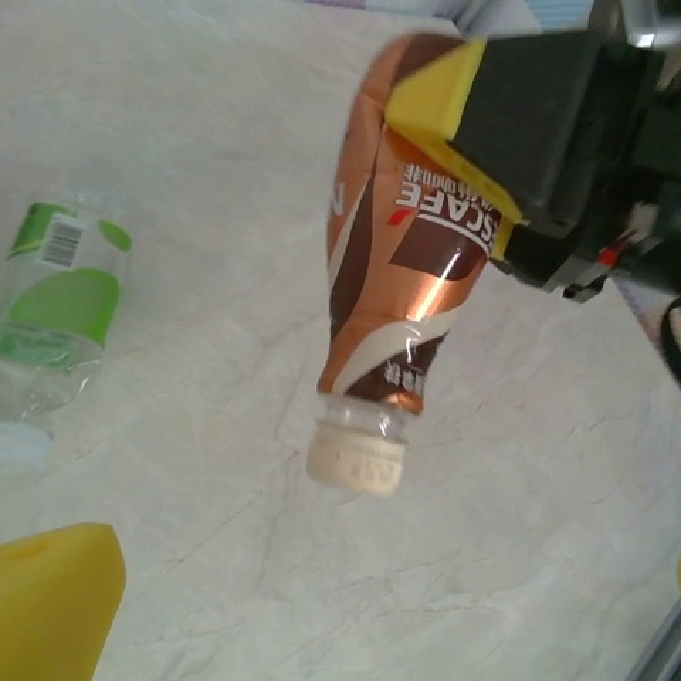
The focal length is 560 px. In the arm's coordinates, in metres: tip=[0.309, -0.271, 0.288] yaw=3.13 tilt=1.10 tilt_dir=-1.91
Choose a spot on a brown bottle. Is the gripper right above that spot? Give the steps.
Brown bottle: pixel (393, 277)
Spot straight below the gripper: (124, 638)
Gap right in the image ≈ 0.026 m
Gap up in the image ≈ 0.098 m
Image right, in the arm's axes = (cos(yaw), sin(yaw)) = (cos(3.13), sin(3.13)) = (-1.000, 0.012)
Image up, in the arm's axes = (-sin(yaw), cos(yaw)) = (-0.012, -1.000)
Move = gap right * image right + gap up * image up = 0.026 * (-1.000, 0.012) + 0.098 * (-0.012, -1.000) = (-0.027, -0.098) m
Goal = tip + move = (0.309, -0.271) + (-0.027, -0.098) = (0.282, -0.369) m
Distance to move = sqrt((-0.027)^2 + (-0.098)^2) = 0.102 m
Lined up (within 0.02 m)? 0.102 >= 0.02, so no
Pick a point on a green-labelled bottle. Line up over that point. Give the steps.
Green-labelled bottle: pixel (50, 304)
Spot straight below the gripper: (124, 638)
Gap right in the image ≈ -0.078 m
Gap up in the image ≈ 0.143 m
Image right, in the arm's axes = (cos(yaw), sin(yaw)) = (cos(3.13), sin(3.13)) = (-1.000, 0.012)
Image up, in the arm's axes = (-sin(yaw), cos(yaw)) = (-0.012, -1.000)
Move = gap right * image right + gap up * image up = -0.078 * (-1.000, 0.012) + 0.143 * (-0.012, -1.000) = (0.076, -0.144) m
Goal = tip + move = (0.309, -0.271) + (0.076, -0.144) = (0.385, -0.415) m
Distance to move = sqrt(0.076^2 + (-0.144)^2) = 0.163 m
Lined up already (within 0.02 m)? 0.163 >= 0.02, so no
